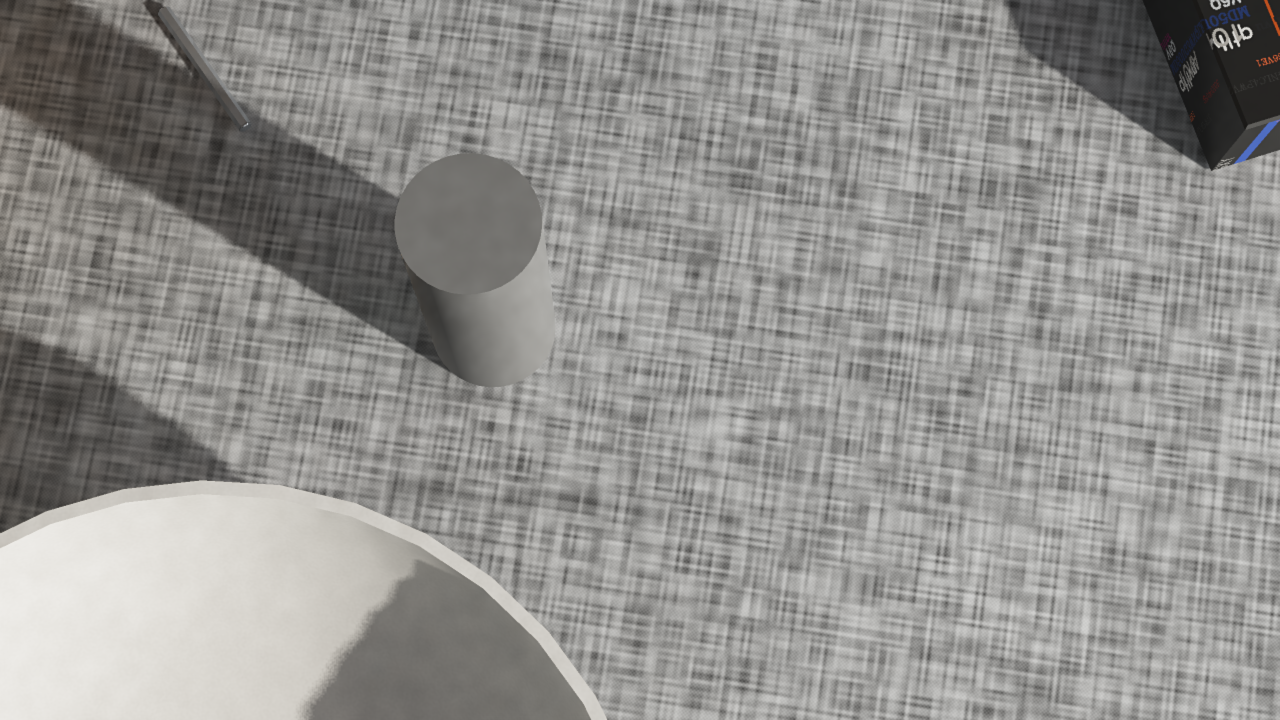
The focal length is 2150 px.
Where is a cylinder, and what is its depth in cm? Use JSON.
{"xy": [478, 267], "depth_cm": 44.4}
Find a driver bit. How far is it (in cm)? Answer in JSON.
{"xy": [204, 68], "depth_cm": 54.2}
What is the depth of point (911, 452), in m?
0.523
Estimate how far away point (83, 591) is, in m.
0.486
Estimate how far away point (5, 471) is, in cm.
52.1
